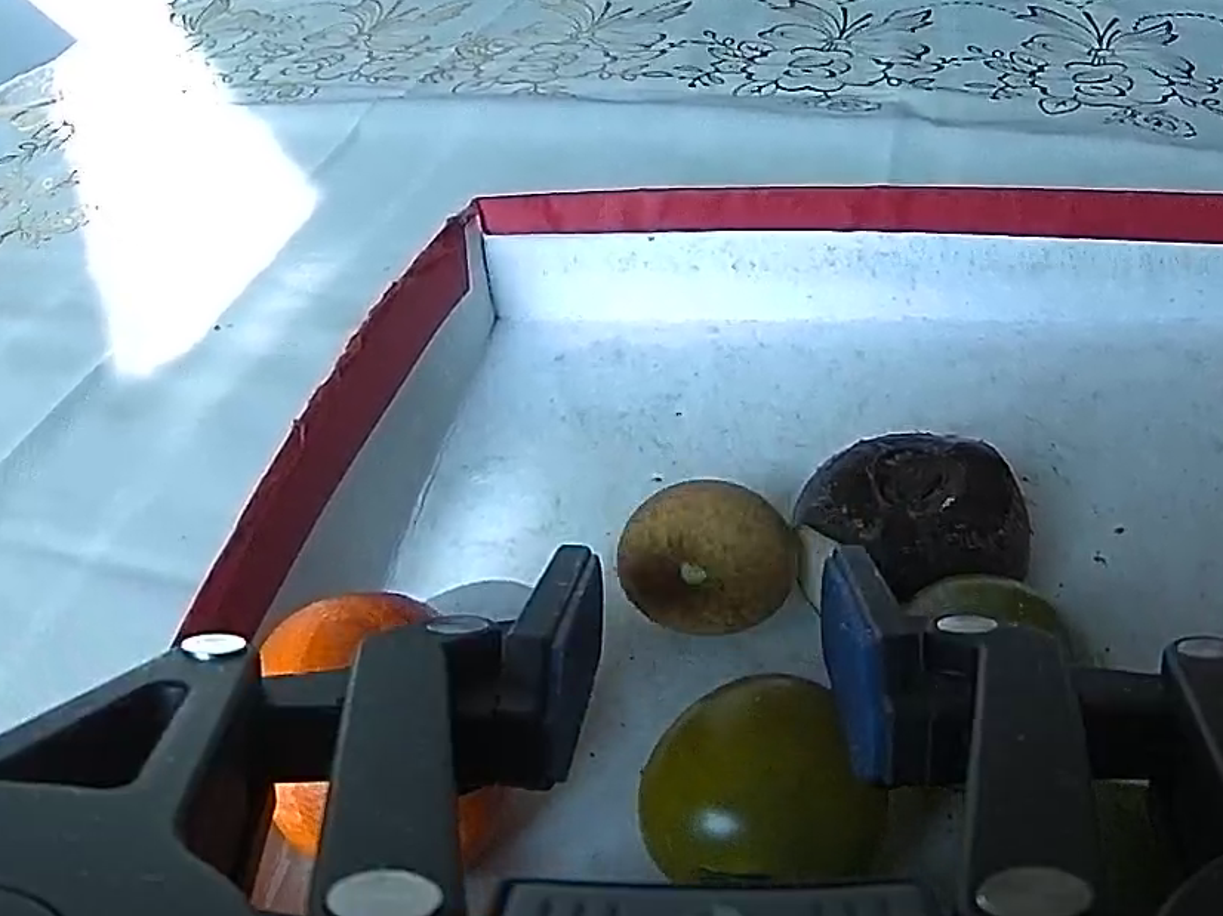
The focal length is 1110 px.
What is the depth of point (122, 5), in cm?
71.8
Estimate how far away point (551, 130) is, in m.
0.406
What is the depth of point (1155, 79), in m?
0.438
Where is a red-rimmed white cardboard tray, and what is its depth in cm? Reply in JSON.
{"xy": [1022, 219], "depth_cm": 26.4}
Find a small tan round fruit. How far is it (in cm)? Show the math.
Pixel: (707, 555)
Opposite edges: (707, 480), (707, 635)
Apparent size = 635 − 480 = 155 px
Real size ≈ 2.7 cm
Depth = focal length × real size / apparent size = 1110 × 2.7 / 155 = 19.3 cm
